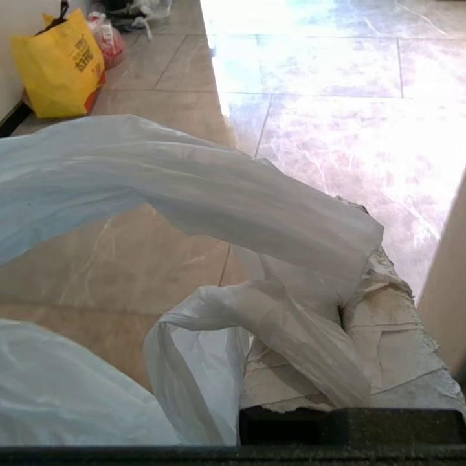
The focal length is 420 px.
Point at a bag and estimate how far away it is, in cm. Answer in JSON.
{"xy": [57, 55], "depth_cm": 118.6}
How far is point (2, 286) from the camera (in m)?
0.90
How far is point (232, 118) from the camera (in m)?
1.28
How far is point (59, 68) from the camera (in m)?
1.20
